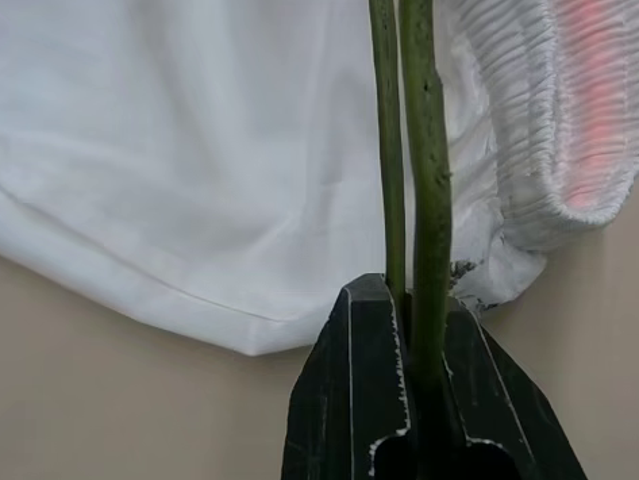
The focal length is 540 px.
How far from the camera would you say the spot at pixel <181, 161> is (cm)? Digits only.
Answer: 16.6
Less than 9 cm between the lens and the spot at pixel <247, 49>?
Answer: no
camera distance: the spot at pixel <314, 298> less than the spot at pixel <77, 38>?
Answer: yes
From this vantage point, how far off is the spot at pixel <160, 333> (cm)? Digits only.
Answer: 15.4
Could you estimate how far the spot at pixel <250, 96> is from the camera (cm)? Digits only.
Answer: 17.2
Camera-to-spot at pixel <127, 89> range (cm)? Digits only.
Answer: 17.5
